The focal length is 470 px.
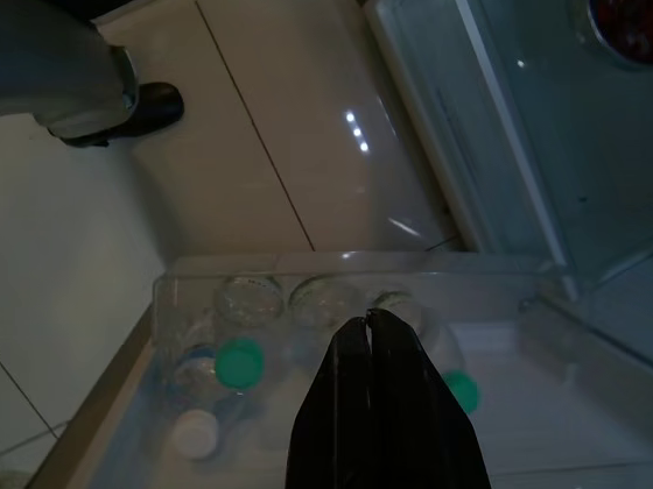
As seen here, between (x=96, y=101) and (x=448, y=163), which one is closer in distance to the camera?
(x=96, y=101)

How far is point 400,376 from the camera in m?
0.08

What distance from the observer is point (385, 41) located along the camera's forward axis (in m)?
0.71

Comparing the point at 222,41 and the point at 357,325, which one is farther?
the point at 222,41

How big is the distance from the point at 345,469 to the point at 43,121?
0.51 metres

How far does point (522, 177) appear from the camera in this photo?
54.9 cm

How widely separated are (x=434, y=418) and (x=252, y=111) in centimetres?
75.1

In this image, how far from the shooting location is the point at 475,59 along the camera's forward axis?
56.0 centimetres

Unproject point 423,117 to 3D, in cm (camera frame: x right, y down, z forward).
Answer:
(15.0, -19.8, 72.2)

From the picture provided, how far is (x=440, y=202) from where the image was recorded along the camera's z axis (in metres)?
0.83

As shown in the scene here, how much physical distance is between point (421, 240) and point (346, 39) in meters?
0.36

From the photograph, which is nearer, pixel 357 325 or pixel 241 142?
pixel 357 325

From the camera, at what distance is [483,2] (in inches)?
20.64

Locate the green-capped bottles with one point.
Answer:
[237,365]

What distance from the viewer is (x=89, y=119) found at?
1.638 feet

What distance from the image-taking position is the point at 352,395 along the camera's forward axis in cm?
7.5

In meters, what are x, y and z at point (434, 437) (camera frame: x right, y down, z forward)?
(0.016, 0.028, 0.067)

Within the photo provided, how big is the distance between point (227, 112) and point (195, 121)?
0.06m
